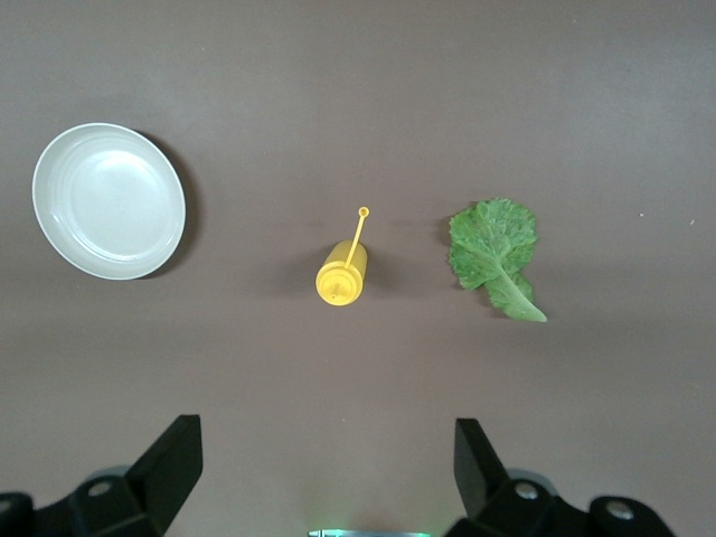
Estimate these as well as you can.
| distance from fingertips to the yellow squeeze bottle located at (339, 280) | 268 millimeters. |
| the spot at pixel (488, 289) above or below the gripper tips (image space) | Above. |
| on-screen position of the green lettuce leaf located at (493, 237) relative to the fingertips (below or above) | Above. |
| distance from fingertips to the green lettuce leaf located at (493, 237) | 429 millimeters. |
